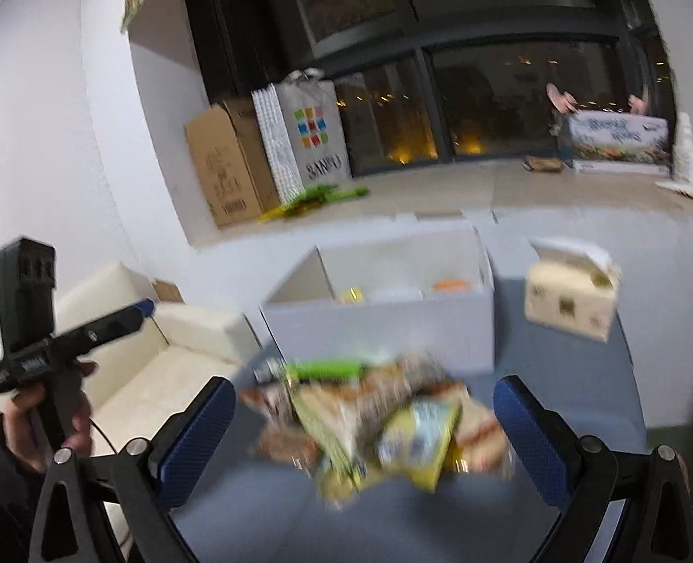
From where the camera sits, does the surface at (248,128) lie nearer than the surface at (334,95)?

yes

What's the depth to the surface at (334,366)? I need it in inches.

10.9 inches

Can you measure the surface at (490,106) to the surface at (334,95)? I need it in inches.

22.0 inches

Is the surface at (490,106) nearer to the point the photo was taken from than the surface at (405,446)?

no

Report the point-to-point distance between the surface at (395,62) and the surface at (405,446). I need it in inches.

43.8 inches

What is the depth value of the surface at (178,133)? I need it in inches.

33.9 inches

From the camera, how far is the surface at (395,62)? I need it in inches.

34.4 inches

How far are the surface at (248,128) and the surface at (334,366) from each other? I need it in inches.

33.3 inches

